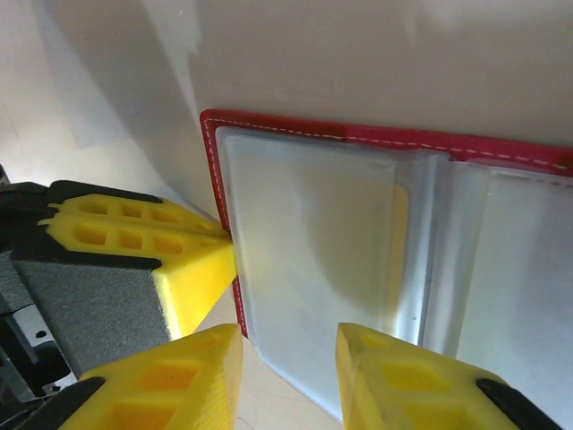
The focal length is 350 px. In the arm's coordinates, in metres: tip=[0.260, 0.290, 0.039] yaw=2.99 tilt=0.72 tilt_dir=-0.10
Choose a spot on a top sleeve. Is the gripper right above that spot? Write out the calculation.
Top sleeve: at (313, 242)
Spot straight below the gripper: (325, 309)
Error right in the image ≈ -0.005 m
Error up in the image ≈ 0.021 m
Image right, in the arm's axes = (cos(yaw), sin(yaw)) = (cos(2.99), sin(2.99)) = (-0.989, 0.151)
Image up, in the arm's axes = (-sin(yaw), cos(yaw)) = (-0.151, -0.989)
Move = error right × image right + error up × image up = -0.005 × (-0.989, 0.151) + 0.021 × (-0.151, -0.989) = (0.002, -0.022) m
Target = tip + move = (0.260, 0.290) + (0.002, -0.022) = (0.262, 0.268) m
Length of the move = √(0.002² + (-0.022)²) = 0.022 m
Lined up (within 0.02 m)? 0.022 ≥ 0.02, so no
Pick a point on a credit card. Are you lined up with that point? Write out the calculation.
Credit card: at (399, 219)
Spot straight below the gripper: (325, 309)
Error right in the image ≈ 0.018 m
Error up in the image ≈ 0.037 m
Image right, in the arm's axes = (cos(yaw), sin(yaw)) = (cos(2.99), sin(2.99)) = (-0.989, 0.151)
Image up, in the arm's axes = (-sin(yaw), cos(yaw)) = (-0.151, -0.989)
Move = error right × image right + error up × image up = 0.018 × (-0.989, 0.151) + 0.037 × (-0.151, -0.989) = (-0.023, -0.034) m
Target = tip + move = (0.260, 0.290) + (-0.023, -0.034) = (0.237, 0.256) m
Length of the move = √((-0.023)² + (-0.034)²) = 0.041 m
Lined up (within 0.02 m)? 0.041 ≥ 0.02, so no
